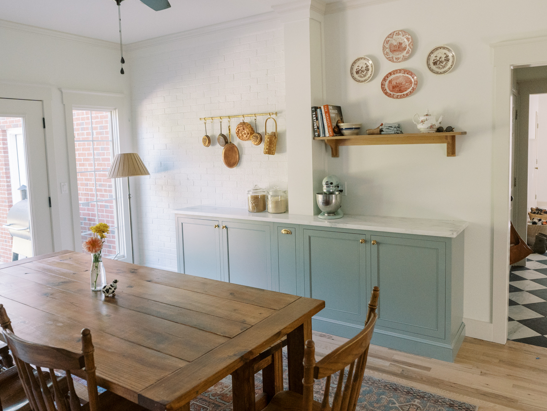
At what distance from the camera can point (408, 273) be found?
301 centimetres

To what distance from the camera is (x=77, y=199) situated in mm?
4535

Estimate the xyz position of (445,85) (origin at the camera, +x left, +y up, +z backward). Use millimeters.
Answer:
(-1287, 895, -3108)

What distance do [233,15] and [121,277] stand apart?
250cm

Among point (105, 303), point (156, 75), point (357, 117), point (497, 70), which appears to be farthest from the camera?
point (156, 75)

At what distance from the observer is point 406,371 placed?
113 inches

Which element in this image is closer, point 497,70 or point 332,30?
point 497,70

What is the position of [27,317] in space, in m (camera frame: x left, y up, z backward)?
(1.09, -0.49, -2.02)

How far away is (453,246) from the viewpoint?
2.92 meters

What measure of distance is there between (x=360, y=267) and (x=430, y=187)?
32.5 inches

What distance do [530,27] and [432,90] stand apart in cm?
74

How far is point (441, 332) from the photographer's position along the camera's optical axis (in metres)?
2.95

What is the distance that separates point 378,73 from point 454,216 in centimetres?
127

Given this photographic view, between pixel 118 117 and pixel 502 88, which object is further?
pixel 118 117

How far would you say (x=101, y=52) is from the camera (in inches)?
183

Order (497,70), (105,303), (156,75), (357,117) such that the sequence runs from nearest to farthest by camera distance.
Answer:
(105,303)
(497,70)
(357,117)
(156,75)

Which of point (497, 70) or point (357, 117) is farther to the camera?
point (357, 117)

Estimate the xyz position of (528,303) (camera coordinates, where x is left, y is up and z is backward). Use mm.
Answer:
(-2323, -877, -3863)

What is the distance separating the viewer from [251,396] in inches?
78.8

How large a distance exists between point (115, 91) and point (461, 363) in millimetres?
4264

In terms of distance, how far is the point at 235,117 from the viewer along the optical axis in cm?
417

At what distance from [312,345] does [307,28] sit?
2829 mm

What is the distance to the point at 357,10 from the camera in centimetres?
340
